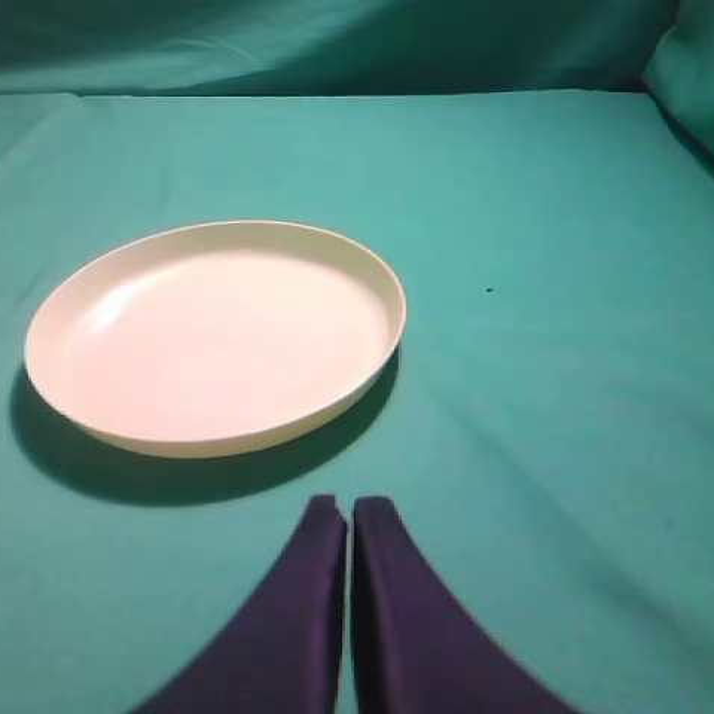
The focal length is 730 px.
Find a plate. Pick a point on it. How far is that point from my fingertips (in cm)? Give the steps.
Where the fingertips would meet: at (342, 483), depth ≈ 12.1 cm
Plate: at (216, 336), depth ≈ 38.5 cm
Ahead = object depth - fingertip depth = 38.5 - 12.1 = 26.4 cm
Right of the fingertips ≈ -6.9 cm
Down from the fingertips ≈ -2.2 cm
Straight-line distance = √(ahead² + right² + down²) = √(26.4² + (-6.9)² + (-2.2)²) = 27.4 cm
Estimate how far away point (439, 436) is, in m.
0.323
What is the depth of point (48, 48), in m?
0.705
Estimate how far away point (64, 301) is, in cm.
38.6
